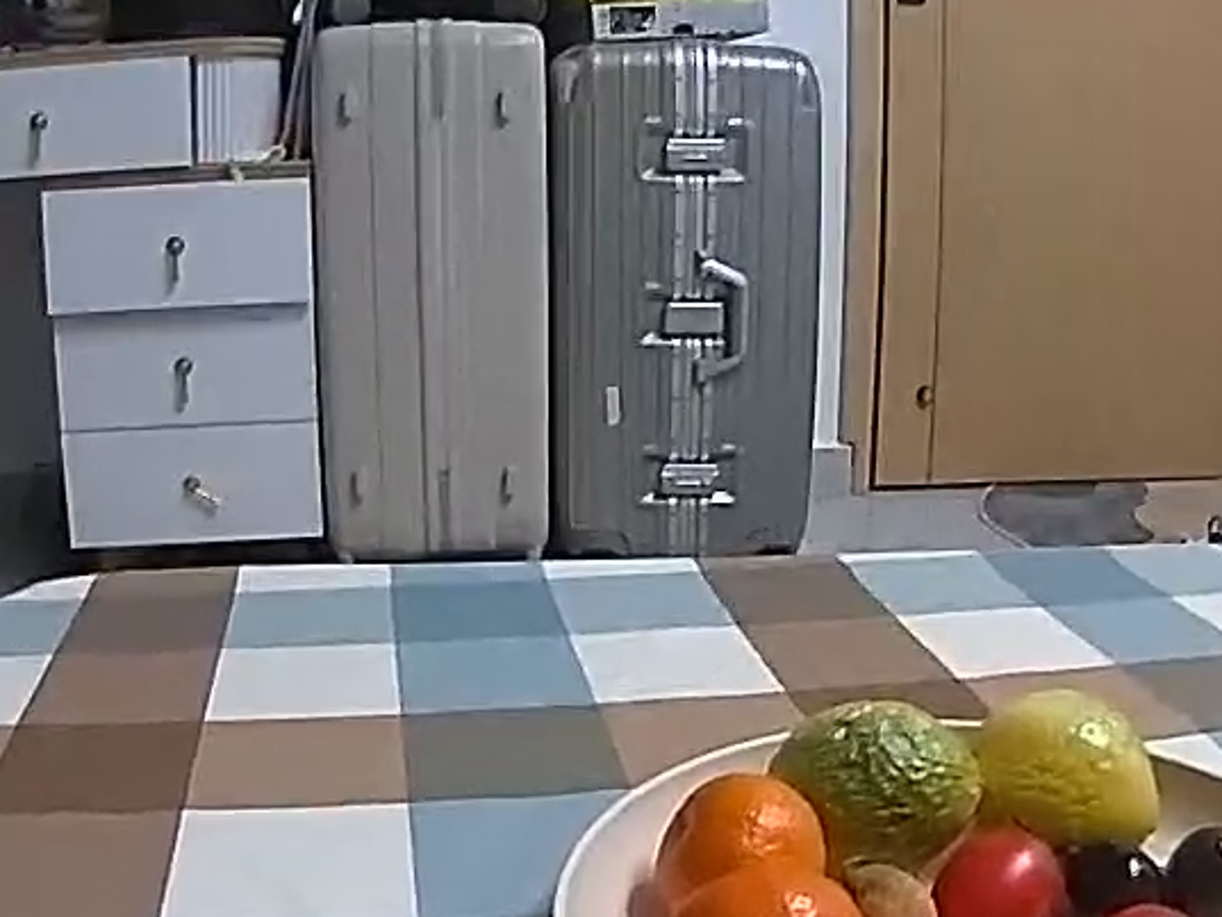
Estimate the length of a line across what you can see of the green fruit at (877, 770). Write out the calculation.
True span ≈ 4.3 cm
Opposite edges: (837, 708), (933, 857)
Span in pixels = √((933 - 837)² + (857 - 708)²) = 177 px
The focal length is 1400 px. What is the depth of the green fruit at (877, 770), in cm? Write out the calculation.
Distance from the camera = focal length × true span / span in pixels = 1400 × 4.3 / 177 = 34.0 cm
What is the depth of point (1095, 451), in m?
2.442
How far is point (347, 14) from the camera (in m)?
1.647
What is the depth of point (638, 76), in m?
1.651
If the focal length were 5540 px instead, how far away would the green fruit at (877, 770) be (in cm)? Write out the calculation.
Distance from the camera = focal length × true span / span in pixels = 5540 × 4.3 / 177 = 134.6 cm
